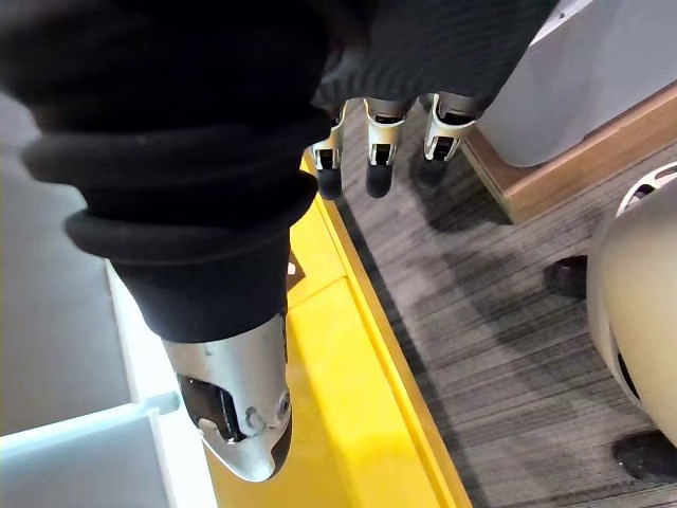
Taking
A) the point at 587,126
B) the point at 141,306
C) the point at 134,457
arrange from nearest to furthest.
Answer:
the point at 141,306, the point at 587,126, the point at 134,457

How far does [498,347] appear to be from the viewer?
0.560 metres

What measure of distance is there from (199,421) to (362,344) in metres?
0.404

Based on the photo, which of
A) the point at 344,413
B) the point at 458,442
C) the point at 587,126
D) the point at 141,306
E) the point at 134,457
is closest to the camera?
the point at 141,306

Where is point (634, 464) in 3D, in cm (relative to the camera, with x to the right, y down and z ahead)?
(43.0, 28.4, 44.5)

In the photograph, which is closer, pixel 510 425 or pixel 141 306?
pixel 141 306

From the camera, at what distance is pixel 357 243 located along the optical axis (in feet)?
2.409

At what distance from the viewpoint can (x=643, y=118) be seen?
326 mm

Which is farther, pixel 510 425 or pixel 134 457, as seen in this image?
pixel 134 457

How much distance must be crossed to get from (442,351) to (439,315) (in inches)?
2.66

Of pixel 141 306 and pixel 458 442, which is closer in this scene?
pixel 141 306

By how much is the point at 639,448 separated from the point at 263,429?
2.054 feet

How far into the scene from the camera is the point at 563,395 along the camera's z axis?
0.508m

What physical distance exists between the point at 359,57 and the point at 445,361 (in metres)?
0.621

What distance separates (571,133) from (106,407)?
3.495 ft

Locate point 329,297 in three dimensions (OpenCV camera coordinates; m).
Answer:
(-0.003, 0.051, 0.495)

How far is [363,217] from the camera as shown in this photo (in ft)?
2.396

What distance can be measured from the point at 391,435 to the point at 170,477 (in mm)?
691

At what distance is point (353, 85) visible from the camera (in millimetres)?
71

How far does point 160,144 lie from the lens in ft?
0.145

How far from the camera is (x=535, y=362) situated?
1.740ft

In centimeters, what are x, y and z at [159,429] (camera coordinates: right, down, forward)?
(-46.3, 44.3, 86.1)

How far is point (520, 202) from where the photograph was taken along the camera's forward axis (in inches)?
16.53
